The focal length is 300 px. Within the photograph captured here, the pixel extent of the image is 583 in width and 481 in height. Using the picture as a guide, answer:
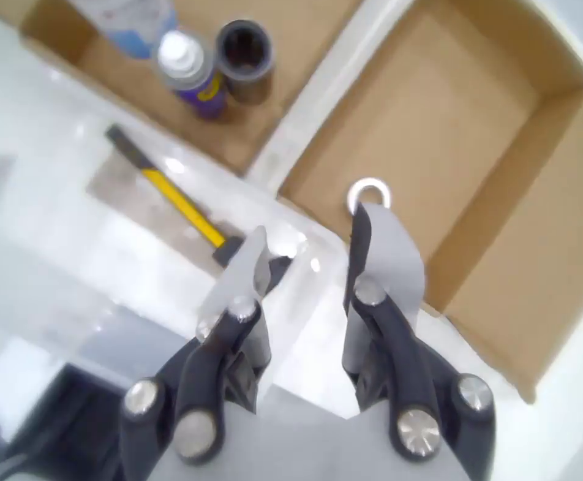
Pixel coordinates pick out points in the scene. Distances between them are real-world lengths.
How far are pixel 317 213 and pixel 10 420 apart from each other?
1.481 feet

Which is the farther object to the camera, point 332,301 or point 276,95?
point 332,301

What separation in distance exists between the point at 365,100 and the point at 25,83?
35.6cm

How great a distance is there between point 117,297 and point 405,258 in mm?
335

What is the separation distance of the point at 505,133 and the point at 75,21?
0.485 m

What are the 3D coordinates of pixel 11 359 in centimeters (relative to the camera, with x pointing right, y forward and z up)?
(-32.7, 34.5, -13.9)

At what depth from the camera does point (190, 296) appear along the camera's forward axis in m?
0.340

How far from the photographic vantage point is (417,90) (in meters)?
0.327

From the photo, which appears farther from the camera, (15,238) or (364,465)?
(15,238)

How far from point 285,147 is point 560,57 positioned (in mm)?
327

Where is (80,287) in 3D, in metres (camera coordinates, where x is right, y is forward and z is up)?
(-0.230, 0.329, -0.051)

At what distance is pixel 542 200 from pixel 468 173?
0.285 feet

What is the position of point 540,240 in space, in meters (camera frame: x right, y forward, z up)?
(0.291, 0.315, -0.001)

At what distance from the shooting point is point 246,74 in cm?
24.3

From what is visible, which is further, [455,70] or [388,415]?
[455,70]

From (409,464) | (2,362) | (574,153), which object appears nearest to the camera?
(409,464)

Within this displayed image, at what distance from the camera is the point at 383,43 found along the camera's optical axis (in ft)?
1.009

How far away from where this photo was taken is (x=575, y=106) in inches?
11.13

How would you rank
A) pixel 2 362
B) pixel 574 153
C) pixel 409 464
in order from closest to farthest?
pixel 409 464 < pixel 574 153 < pixel 2 362

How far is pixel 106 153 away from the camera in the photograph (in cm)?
31.1

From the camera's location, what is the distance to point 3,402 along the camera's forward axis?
1.158 feet

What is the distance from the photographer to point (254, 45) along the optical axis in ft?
0.823

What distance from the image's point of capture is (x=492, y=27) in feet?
1.002
